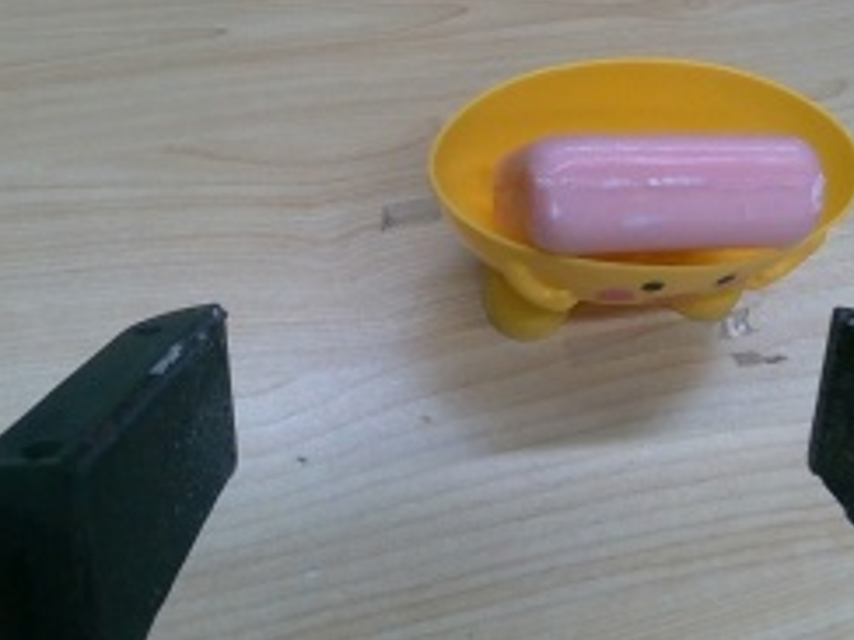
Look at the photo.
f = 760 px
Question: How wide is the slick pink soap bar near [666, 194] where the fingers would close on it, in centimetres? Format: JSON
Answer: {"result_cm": 2.9}

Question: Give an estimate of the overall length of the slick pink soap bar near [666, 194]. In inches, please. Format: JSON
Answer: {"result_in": 2.9}

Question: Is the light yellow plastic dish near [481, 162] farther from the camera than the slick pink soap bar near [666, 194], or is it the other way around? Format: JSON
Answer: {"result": "light yellow plastic dish"}

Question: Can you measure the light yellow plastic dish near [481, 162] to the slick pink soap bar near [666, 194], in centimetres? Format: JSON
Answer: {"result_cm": 6.1}

